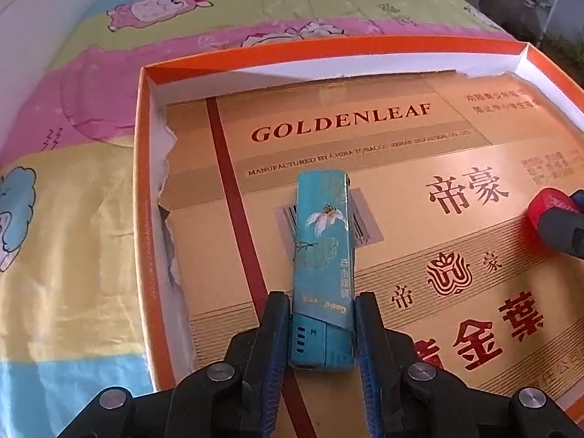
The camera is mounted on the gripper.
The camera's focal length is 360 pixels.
If the red cap at (550, 197) were pushed sideways toward the image's nearest edge, would it go left or right? Answer: right
Would the red cap at (550, 197) be right of centre in a horizontally flipped copy of this image? Answer: no
